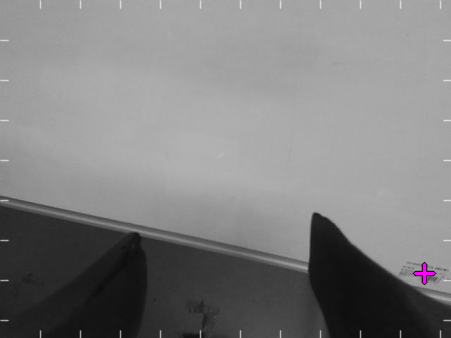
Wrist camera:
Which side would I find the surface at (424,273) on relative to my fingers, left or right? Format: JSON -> {"value": "right"}
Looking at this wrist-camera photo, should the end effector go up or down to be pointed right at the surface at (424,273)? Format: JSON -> {"value": "down"}
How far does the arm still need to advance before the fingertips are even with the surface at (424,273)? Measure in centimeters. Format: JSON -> {"value_cm": 23.5}
